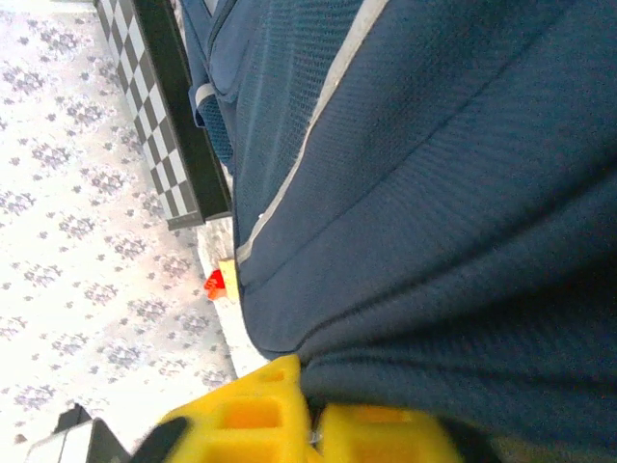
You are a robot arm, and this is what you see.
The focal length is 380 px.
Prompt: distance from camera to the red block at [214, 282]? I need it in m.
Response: About 0.571 m.

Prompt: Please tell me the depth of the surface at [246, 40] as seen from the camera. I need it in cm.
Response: About 21.1 cm.

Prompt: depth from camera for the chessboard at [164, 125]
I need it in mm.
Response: About 466 mm.

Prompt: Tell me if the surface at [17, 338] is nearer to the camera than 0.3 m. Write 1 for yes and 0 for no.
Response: 0

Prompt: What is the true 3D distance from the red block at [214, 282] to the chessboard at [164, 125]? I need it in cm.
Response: About 23.6 cm.

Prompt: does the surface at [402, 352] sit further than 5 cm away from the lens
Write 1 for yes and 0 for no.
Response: 1

